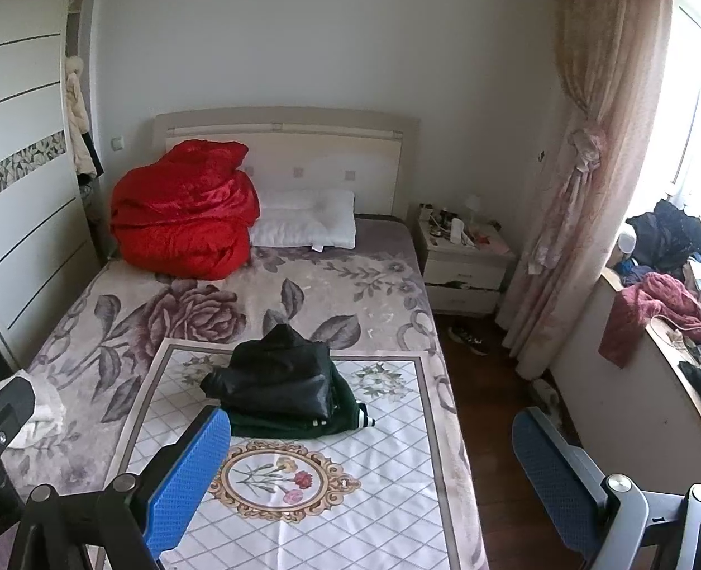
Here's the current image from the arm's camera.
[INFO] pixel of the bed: (316,288)
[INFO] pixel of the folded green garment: (342,423)
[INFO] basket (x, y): not visible
